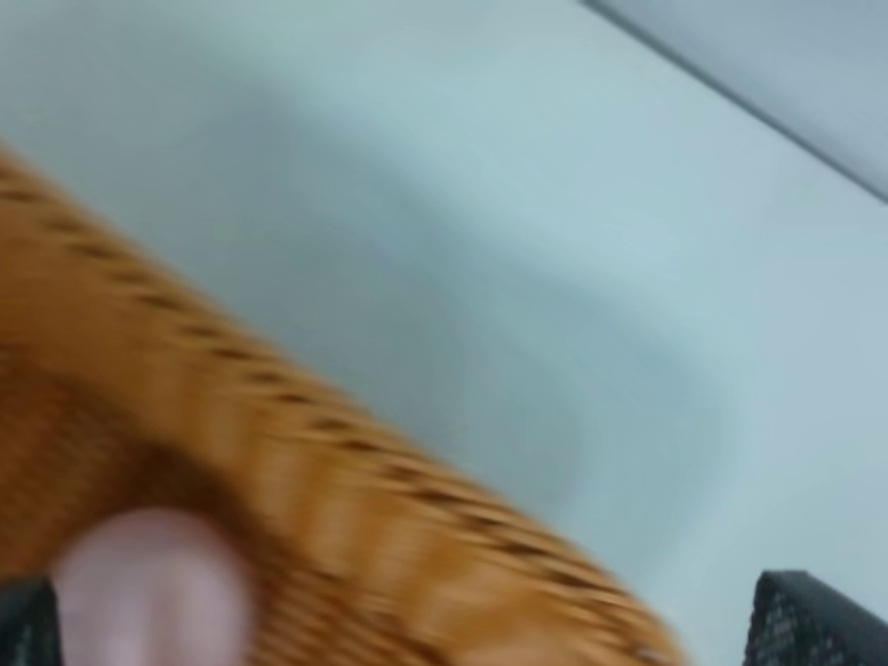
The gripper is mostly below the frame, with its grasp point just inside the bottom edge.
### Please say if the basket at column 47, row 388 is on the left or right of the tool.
left

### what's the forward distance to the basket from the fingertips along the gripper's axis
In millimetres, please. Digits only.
217

